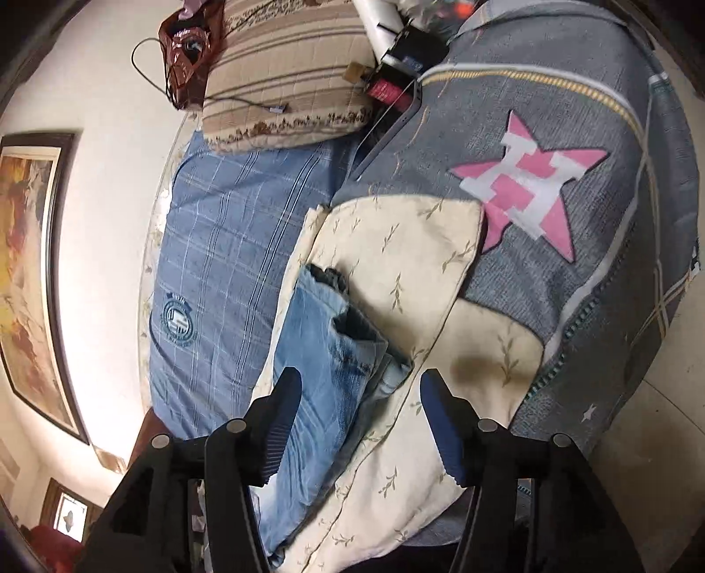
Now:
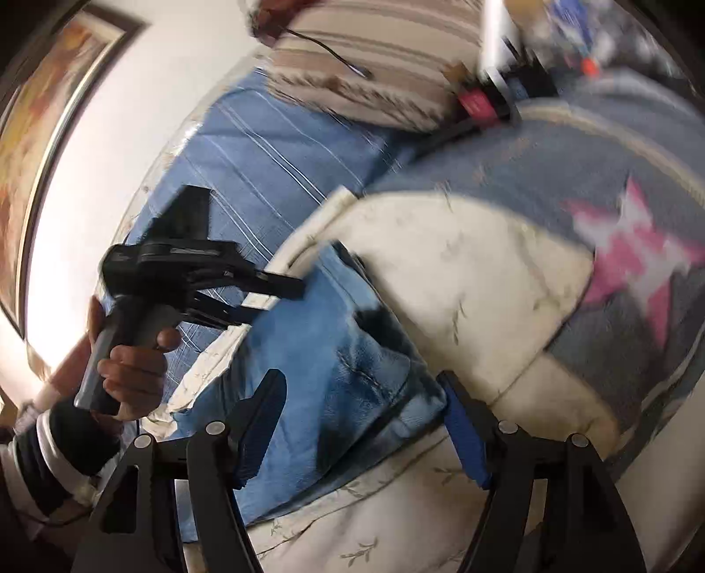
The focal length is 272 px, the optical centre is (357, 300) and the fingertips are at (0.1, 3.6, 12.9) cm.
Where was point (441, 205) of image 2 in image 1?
[374, 205]
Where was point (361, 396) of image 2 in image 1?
[352, 373]
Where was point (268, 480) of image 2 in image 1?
[316, 455]
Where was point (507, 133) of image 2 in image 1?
[412, 109]
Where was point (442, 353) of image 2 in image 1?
[394, 323]
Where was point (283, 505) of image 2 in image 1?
[333, 467]
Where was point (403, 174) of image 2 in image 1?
[352, 179]
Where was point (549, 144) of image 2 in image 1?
[442, 105]
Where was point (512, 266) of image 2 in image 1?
[426, 239]
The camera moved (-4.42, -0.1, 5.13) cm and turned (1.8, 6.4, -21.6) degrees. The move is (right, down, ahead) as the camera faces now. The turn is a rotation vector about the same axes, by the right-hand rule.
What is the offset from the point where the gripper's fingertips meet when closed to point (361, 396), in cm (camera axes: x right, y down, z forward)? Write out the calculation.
Match in image 1: (352, 373)
Lens distortion: small
Without the rotation = (352, 373) rotated by (-1.8, -6.4, 21.6) degrees = (293, 370)
Parallax in x = 293 - 361 = -68 px
Pixels from centre = 293 - 357 = -64 px
Depth = (focal length * move right - pixels from centre * move ahead) / parallax = (272 * (-4.42) - (-64) * 5.13) / (-68) = (-1202.24 - (-328.32)) / (-68) = -873.92 / (-68) = 12.9 cm
Right of the camera: about 0.2 cm
Down from the camera: about 4.8 cm
From the fingertips = (right, down, depth) - fingertips = (0.2, 4.8, 12.9) - (0.1, 3.6, 12.9) = (0.1, 1.2, 0.0) cm
Between the fingers? maybe
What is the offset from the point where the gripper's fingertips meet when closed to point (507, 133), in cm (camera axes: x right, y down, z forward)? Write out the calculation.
Match in image 1: (412, 109)
Lens distortion: too large to triangulate
Estimated depth: about 19.3 cm
Right of the camera: about 14.3 cm
Down from the camera: about -15.9 cm
From the fingertips = (right, down, depth) - fingertips = (14.3, -15.9, 19.3) - (0.1, 3.6, 12.9) = (14.2, -19.5, 6.4) cm
Between the fingers? no
